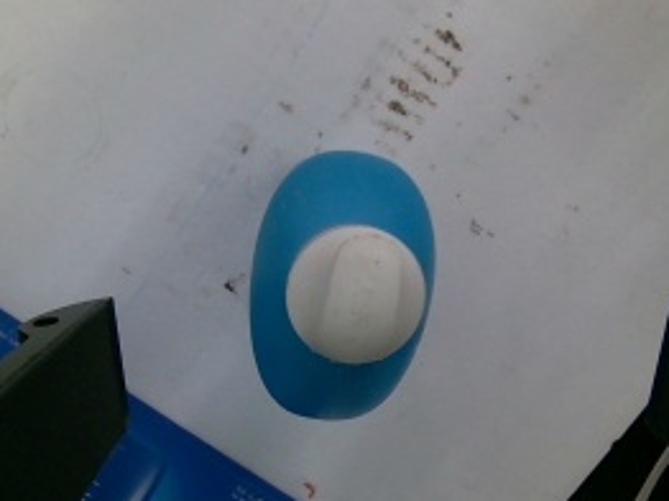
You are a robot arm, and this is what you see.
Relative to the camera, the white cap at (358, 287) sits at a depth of 0.12 metres.
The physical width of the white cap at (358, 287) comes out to 0.03 metres.
